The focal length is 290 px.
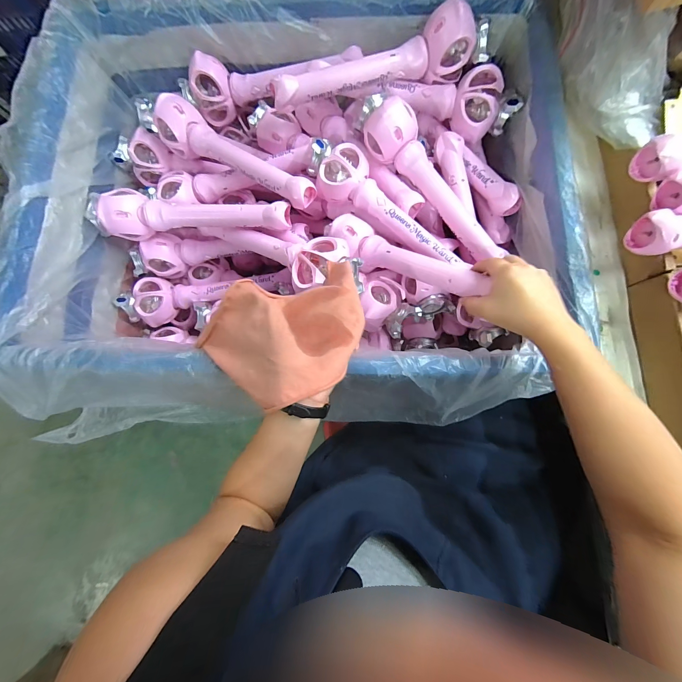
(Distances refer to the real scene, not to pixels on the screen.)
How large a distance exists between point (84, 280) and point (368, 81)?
59.8 cm

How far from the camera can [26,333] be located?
41.9 cm

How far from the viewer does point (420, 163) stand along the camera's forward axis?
492 millimetres

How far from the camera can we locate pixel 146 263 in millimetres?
583

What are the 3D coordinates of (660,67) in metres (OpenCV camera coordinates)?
(0.399, -0.342, 0.365)

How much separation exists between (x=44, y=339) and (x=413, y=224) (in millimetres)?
608

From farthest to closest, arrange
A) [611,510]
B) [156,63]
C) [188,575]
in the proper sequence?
[156,63]
[611,510]
[188,575]

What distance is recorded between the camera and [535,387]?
381 mm

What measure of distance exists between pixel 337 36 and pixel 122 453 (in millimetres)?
1356

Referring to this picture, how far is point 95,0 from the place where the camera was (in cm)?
48.6

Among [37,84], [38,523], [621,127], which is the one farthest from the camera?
[38,523]

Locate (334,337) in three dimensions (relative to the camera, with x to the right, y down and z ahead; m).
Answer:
(-0.008, -0.005, 0.348)

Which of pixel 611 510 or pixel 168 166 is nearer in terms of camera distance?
pixel 611 510

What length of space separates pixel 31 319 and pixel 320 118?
593 millimetres

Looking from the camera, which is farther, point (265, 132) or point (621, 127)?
point (265, 132)

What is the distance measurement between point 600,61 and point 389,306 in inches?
16.21

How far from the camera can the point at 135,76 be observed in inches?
23.06

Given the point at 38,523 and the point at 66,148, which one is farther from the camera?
the point at 38,523

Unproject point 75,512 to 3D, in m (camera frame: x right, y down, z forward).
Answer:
(-0.933, 0.602, 1.029)

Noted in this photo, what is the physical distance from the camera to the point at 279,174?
498 millimetres

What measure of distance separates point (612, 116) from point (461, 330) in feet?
1.18

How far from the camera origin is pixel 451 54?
48.7cm

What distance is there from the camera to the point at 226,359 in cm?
35.9
